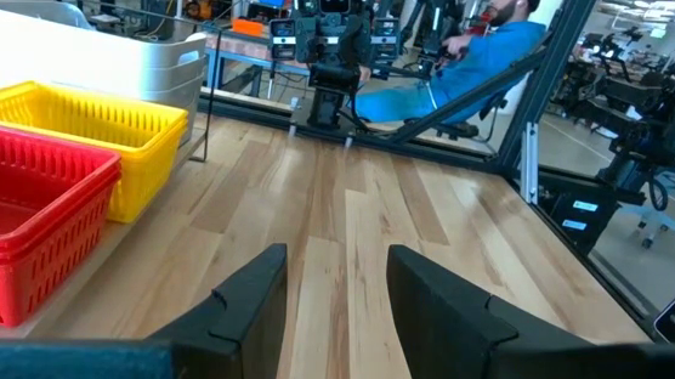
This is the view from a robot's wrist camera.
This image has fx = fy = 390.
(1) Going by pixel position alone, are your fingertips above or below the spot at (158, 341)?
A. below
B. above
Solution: B
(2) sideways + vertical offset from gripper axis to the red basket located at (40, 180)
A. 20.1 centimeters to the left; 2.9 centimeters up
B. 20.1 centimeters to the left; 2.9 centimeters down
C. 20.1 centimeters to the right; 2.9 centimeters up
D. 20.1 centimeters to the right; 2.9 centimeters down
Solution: B
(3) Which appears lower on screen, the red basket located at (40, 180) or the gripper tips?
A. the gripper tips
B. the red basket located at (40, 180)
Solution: A
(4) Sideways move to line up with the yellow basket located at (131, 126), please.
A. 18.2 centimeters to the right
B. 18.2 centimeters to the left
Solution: B
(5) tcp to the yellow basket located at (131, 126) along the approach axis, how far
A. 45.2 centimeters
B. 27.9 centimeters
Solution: B
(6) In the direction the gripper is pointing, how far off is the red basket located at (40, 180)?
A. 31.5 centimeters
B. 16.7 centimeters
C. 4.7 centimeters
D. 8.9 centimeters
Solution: B
